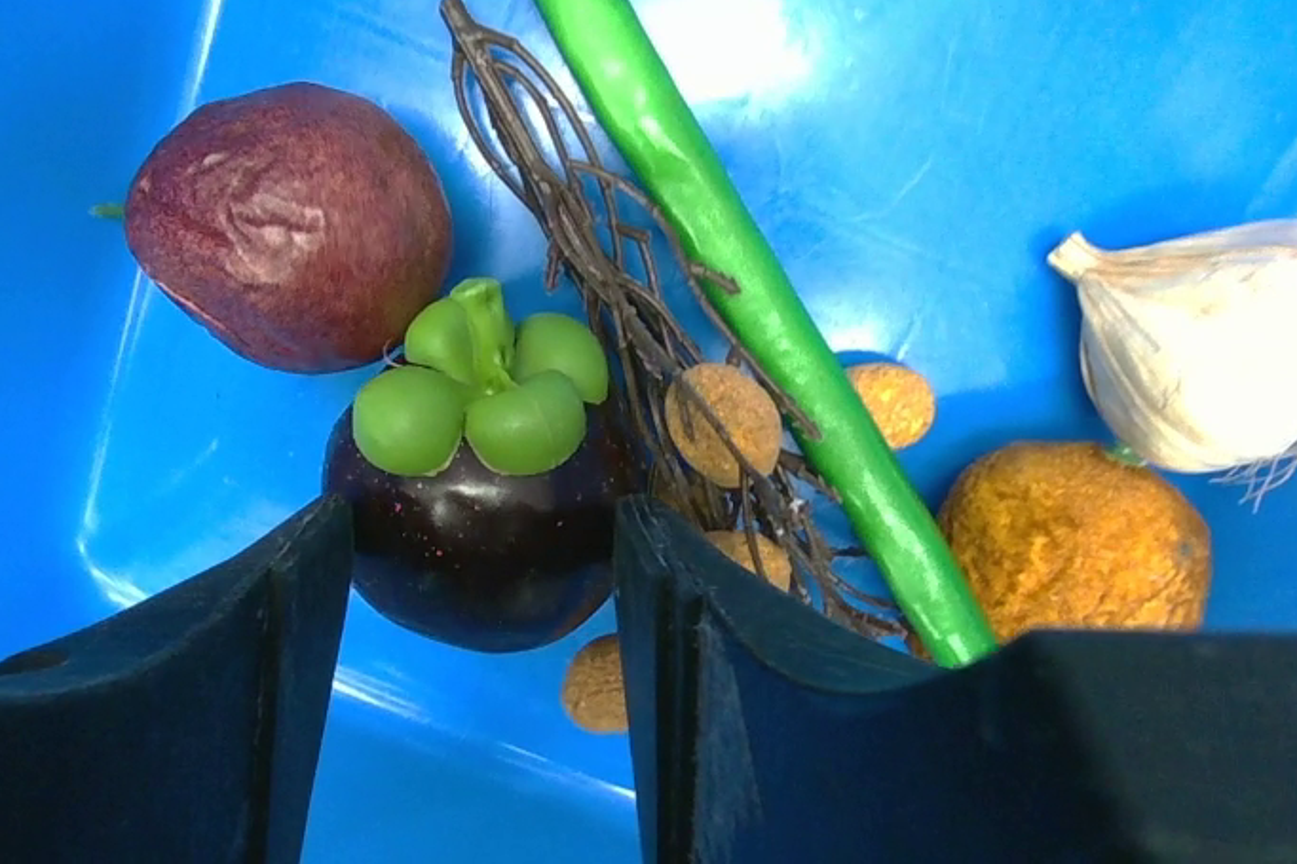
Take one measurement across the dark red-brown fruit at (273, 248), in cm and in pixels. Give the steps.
True size ~ 5.2 cm
Edges: (208, 327), (387, 112)
Size in the image = sqrt((387 - 208)**2 + (327 - 112)**2) = 280 px
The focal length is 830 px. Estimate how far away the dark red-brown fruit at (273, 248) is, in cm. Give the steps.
Depth = focal length * true size / size in the image = 830 * 5.2 / 280 = 15.4 cm
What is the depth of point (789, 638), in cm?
8.1
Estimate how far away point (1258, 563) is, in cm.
16.3
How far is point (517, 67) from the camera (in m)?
0.175
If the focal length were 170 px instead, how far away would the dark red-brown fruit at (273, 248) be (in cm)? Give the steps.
Depth = focal length * true size / size in the image = 170 * 5.2 / 280 = 3.2 cm
